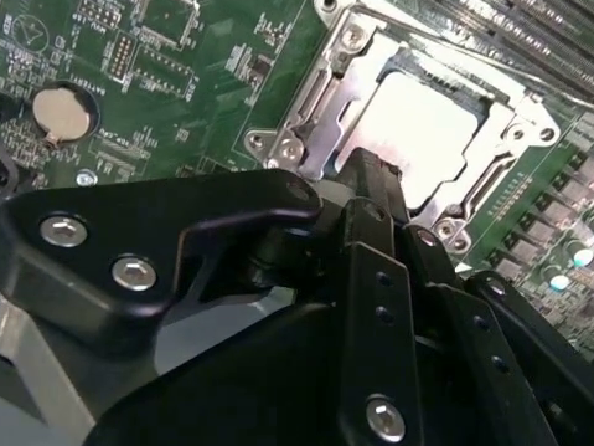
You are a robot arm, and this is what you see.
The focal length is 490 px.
(1) i need the depth for the surface at [510, 385]
Round it.
Solution: 8 centimetres
(2) Looking at this photo, what's the depth of the surface at [355, 247]? Round it.
Solution: 10 centimetres
(3) which is nearer, the surface at [269, 163] or the surface at [194, 182]
Solution: The surface at [194, 182]
(4) How far does the surface at [562, 141] lie from the point of view of this shot? Round it.
Solution: 18 centimetres
(5) Which is farther away in this picture, the surface at [242, 119] or the surface at [189, 236]?
Solution: The surface at [242, 119]
